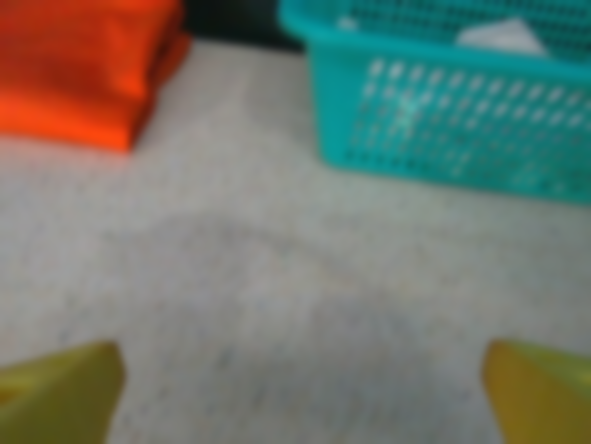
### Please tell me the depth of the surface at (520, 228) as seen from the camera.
9.6 in

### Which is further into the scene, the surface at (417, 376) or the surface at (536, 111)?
The surface at (536, 111)

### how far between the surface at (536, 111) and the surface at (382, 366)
6.6 in

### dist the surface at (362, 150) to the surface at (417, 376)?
5.6 in

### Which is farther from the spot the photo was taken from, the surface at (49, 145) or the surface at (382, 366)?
The surface at (49, 145)

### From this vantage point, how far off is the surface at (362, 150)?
9.5 in

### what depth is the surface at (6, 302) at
6.7 in

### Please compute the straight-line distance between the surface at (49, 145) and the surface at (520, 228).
13.1 in

